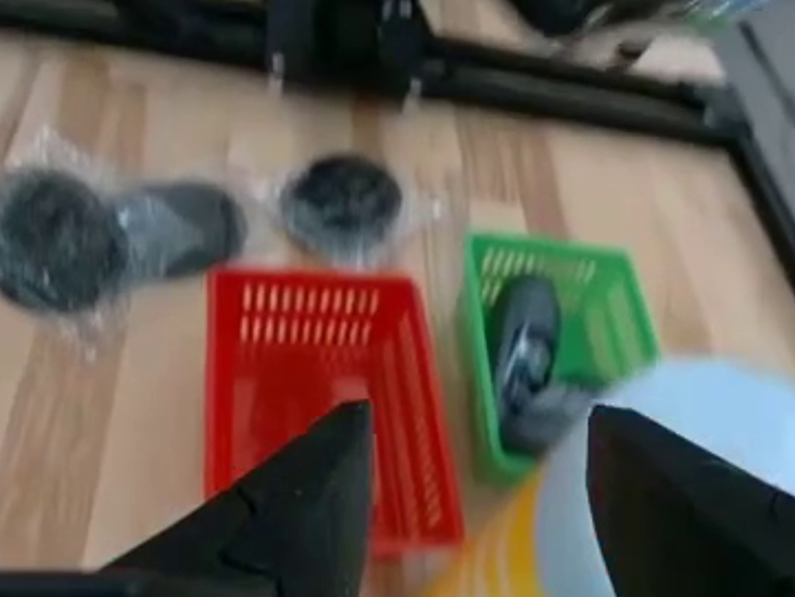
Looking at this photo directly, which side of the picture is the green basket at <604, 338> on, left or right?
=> right
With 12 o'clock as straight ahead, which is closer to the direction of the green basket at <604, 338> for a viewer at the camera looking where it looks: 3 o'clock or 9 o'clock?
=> 3 o'clock
